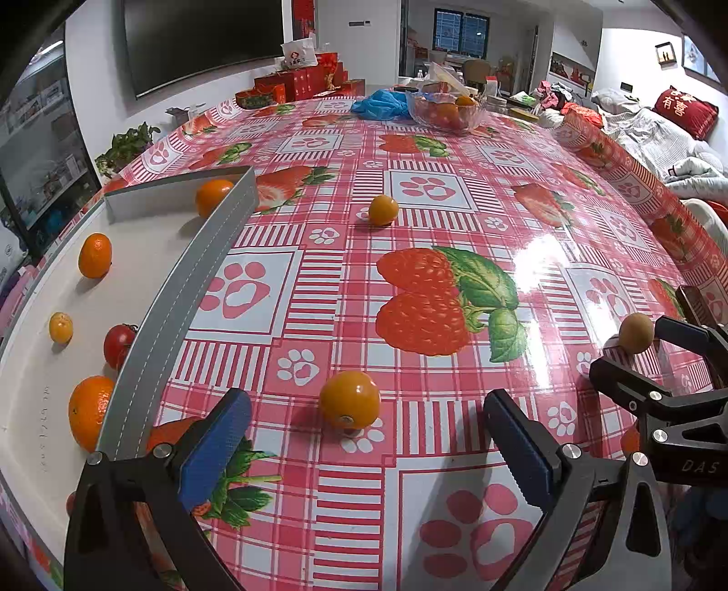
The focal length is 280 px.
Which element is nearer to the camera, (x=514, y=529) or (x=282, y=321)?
(x=514, y=529)

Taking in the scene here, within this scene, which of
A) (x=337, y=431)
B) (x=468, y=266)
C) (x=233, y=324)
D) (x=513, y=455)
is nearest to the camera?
(x=513, y=455)

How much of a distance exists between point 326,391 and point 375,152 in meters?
0.276

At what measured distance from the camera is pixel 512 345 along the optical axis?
0.431 ft

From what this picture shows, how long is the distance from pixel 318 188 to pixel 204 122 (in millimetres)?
394

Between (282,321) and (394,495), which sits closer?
(394,495)

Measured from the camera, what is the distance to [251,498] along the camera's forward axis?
8.8 cm

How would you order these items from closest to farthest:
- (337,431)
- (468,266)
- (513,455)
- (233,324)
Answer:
1. (513,455)
2. (337,431)
3. (233,324)
4. (468,266)

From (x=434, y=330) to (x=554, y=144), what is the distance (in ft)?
1.792

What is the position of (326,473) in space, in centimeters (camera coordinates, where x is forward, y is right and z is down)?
(9.7, -1.6, 6.4)

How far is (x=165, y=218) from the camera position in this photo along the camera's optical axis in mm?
203

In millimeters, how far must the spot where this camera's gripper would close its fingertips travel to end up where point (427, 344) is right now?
35

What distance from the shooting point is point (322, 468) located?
9.8 cm

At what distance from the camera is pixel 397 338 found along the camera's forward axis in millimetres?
134

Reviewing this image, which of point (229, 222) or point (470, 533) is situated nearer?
point (470, 533)

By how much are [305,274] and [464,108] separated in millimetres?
359

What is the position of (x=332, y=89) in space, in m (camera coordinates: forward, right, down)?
(2.102, -0.332, -2.160)

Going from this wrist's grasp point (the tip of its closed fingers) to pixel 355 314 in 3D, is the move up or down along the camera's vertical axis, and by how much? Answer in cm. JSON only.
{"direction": "up", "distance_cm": 3.3}

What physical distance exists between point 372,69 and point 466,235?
15.699 feet

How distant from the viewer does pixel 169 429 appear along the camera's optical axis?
102mm

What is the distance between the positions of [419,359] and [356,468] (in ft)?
0.187

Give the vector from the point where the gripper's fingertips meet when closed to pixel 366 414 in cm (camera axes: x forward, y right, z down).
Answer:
(-3.3, 0.0, 0.3)

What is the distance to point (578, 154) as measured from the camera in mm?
372

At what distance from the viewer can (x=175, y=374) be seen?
12.0 cm

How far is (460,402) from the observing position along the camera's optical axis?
115 mm

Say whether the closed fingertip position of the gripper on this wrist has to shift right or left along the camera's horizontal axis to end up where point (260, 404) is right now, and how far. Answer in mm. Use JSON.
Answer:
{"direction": "left", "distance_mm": 47}

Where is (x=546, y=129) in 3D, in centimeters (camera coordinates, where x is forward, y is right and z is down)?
(46.0, 42.5, -43.0)
